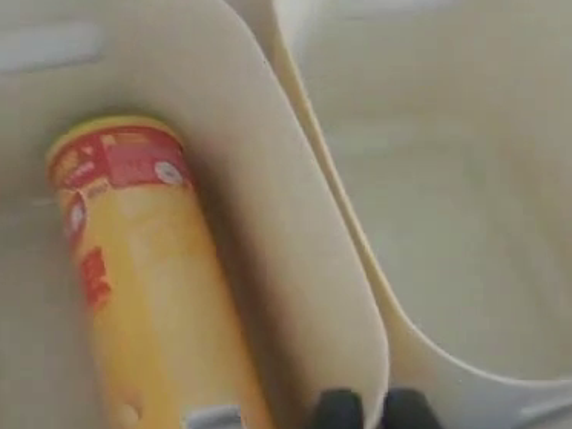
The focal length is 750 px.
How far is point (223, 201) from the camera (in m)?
0.391
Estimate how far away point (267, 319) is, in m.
0.360
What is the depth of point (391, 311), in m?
0.277
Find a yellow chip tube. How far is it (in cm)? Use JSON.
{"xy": [158, 324], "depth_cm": 33.1}
